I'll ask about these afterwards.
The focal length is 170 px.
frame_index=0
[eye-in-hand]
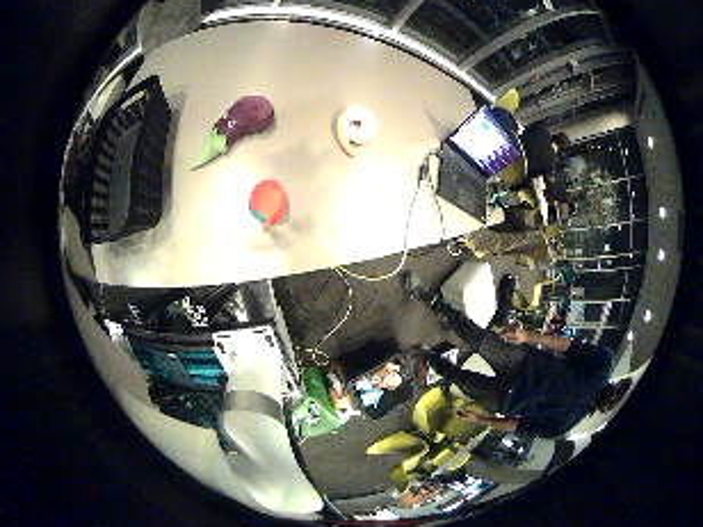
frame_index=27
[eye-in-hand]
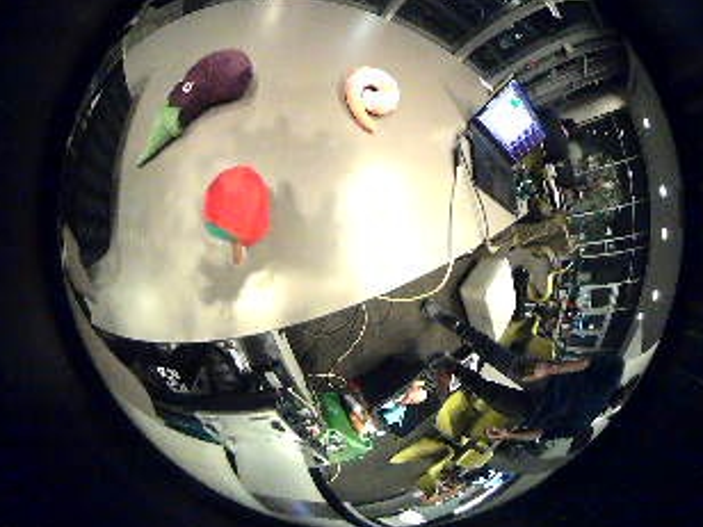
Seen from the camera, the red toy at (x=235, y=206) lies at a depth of 14cm.
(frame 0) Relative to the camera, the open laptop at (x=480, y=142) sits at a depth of 46cm.
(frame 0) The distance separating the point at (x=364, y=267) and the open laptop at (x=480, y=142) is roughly 101cm.
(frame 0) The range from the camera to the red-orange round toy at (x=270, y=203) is 30cm.
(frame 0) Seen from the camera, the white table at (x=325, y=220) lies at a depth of 40cm.
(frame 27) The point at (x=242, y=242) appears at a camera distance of 17cm.
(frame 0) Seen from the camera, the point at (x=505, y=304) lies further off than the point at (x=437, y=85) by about 132cm.
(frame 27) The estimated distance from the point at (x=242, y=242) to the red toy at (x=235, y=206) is 4cm.
